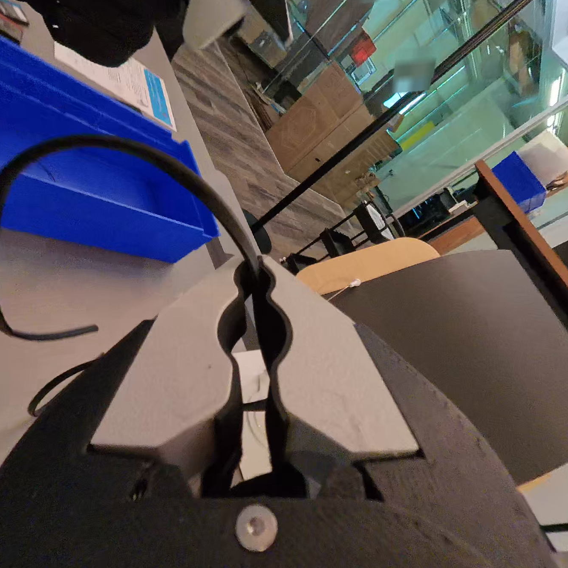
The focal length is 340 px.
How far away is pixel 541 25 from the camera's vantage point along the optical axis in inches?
138.06

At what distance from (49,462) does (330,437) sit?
2.03 inches

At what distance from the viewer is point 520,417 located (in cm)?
44.8

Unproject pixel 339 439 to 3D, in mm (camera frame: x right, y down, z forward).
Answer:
(10, 30, 66)

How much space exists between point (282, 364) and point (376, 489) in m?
0.032

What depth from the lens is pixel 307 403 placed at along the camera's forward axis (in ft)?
0.238

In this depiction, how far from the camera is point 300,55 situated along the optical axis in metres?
4.787

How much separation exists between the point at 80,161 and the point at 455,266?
0.596 m

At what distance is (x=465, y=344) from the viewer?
48.1 centimetres

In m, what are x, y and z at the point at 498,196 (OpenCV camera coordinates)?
(0.867, -0.352, 1.502)

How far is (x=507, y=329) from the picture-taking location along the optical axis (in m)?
0.516

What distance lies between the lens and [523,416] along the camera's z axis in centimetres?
45.0

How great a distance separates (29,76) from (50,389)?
398 mm

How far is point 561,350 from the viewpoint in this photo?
21.69 inches

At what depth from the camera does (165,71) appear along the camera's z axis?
99.0 centimetres

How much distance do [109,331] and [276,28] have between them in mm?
362

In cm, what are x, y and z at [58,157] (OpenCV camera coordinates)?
(-33.7, -18.7, 48.7)
